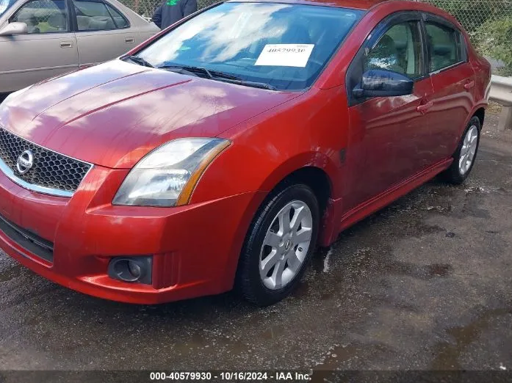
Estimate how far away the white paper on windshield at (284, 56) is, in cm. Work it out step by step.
Opposite edges: (259, 54), (310, 55)
Real span ≈ 30.4 cm
Span in pixels = sqrt((310 - 259)^2 + (55 - 54)^2) = 51 px
Focal length ≈ 550 px
Distance = focal length * real span / span in pixels = 550 * 30.4 / 51 = 327.8 cm
